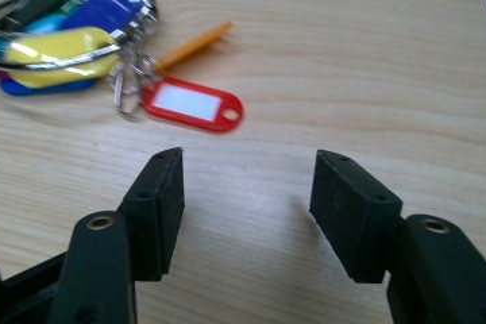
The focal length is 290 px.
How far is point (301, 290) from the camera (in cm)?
10.2
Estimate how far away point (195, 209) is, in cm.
11.5
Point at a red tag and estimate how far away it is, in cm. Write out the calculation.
Location: (180, 101)
Edge pixels: (143, 92), (241, 117)
Size in pixels = sqrt((241 - 143)^2 + (117 - 92)^2) = 101 px
True size ≈ 4.7 cm
Depth = focal length * true size / size in pixels = 290 * 4.7 / 101 = 13.5 cm
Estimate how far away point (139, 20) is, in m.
0.141
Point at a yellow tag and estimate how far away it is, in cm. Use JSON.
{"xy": [47, 47], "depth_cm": 12.6}
